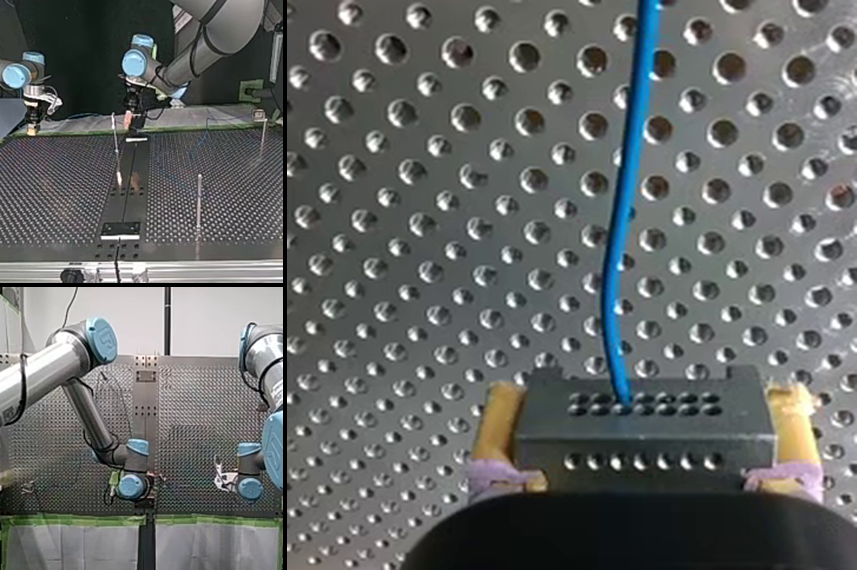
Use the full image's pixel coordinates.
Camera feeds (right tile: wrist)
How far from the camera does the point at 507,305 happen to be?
27.2 cm

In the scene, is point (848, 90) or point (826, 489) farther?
point (826, 489)

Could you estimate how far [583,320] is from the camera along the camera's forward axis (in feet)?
0.888

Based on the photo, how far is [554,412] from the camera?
11.3 centimetres

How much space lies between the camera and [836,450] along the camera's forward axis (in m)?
0.298

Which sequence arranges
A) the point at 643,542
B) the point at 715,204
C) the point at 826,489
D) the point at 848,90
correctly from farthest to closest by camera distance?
the point at 826,489 > the point at 715,204 > the point at 848,90 > the point at 643,542

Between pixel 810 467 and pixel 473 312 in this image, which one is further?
pixel 473 312

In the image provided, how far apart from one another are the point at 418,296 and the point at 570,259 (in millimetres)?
60

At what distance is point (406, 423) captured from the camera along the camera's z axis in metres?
0.319

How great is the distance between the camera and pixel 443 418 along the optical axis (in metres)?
0.312

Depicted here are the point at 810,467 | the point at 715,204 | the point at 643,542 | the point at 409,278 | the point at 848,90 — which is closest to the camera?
the point at 643,542

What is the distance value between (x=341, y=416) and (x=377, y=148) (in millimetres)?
131

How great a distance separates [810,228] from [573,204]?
0.080 meters

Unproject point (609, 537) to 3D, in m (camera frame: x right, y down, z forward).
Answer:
(0.004, 0.028, 0.080)

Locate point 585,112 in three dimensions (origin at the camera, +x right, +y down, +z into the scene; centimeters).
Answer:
(0.4, -5.3, 22.4)

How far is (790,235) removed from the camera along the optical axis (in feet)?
0.782

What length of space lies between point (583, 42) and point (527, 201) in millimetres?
57

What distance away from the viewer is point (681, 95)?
216 mm

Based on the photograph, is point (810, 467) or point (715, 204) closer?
point (810, 467)

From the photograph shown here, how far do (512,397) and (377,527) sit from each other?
0.275m

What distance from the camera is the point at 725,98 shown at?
8.46 inches

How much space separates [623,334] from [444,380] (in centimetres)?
7.7

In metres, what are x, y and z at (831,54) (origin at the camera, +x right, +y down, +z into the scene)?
(0.074, -0.065, 0.203)
